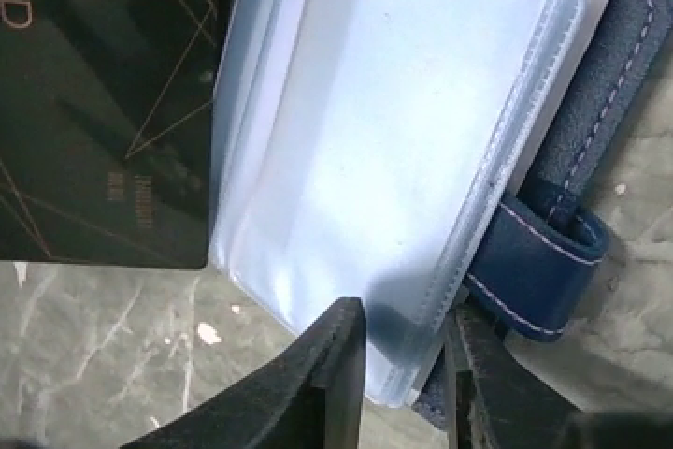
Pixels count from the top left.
How far must the end effector move forward until its tips are level with the dark card near x=79, y=100 (cm)?
About 3.7 centimeters.
If the gripper were to line up with the dark card near x=79, y=100, would it shift left or right?
Left.
